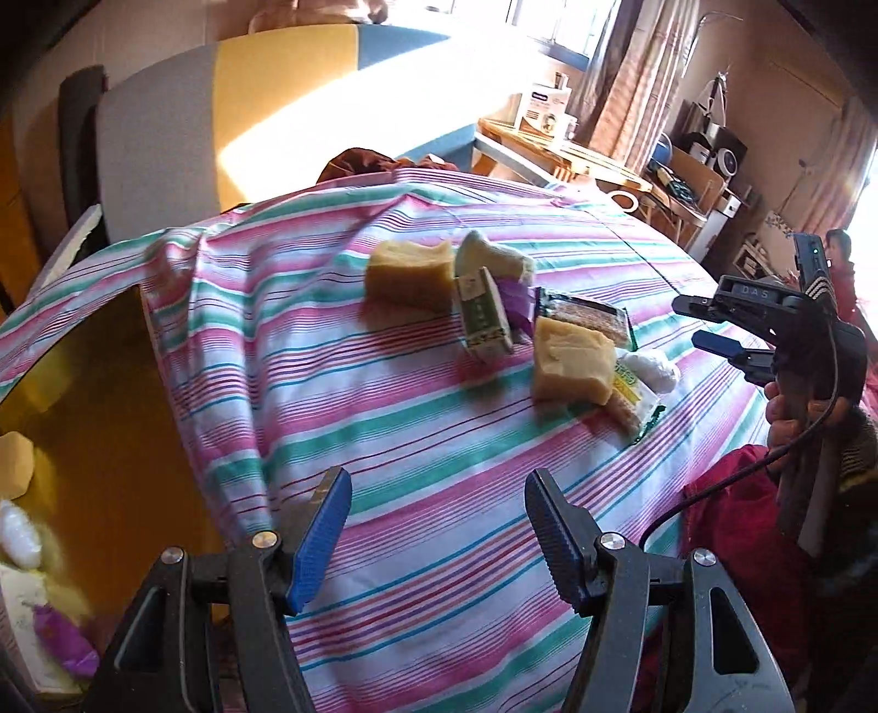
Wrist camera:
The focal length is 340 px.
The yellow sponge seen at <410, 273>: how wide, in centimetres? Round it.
roughly 7 cm
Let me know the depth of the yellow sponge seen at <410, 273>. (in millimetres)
roughly 266 mm
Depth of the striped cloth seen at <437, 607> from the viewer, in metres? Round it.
roughly 0.16 m
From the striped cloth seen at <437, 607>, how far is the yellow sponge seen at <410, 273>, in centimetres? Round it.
roughly 24 cm
